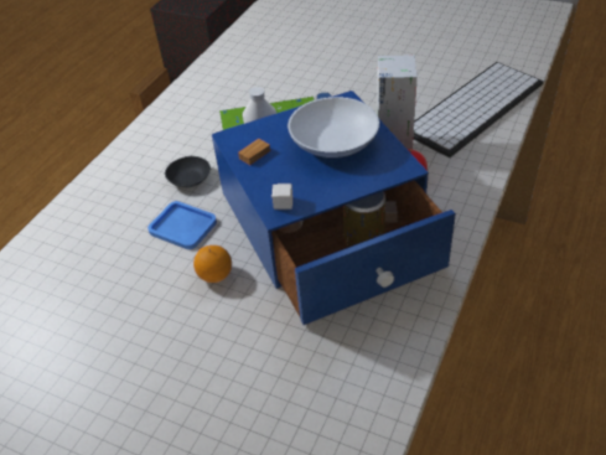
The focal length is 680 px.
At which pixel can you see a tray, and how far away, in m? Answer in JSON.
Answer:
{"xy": [182, 225], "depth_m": 1.319}

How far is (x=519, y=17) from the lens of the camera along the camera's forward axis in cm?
180.3

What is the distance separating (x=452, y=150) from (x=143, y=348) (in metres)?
0.736

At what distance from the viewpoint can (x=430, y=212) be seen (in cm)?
116.4

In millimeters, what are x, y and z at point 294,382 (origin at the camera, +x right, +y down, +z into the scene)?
(-13, 241, 1056)

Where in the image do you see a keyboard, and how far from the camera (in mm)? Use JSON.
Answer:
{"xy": [474, 108], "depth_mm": 1505}

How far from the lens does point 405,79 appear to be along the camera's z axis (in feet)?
4.144

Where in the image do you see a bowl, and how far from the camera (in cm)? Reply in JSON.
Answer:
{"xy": [333, 127], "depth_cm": 126.4}

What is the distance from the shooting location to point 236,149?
1242 millimetres

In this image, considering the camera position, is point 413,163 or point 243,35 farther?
point 243,35

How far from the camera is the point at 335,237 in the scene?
1261 millimetres

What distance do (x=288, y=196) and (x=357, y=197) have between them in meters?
0.119

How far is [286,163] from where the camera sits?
3.954 feet

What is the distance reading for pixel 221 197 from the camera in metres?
1.372

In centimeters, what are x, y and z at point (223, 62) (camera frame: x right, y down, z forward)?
(-20.2, -41.9, 173.5)

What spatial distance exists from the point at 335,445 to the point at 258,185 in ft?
1.472

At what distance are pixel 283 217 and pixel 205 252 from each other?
0.167 meters

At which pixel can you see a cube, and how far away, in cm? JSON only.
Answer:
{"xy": [281, 196], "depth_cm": 110.0}

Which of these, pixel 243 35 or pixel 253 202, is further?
pixel 243 35

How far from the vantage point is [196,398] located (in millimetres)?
1048
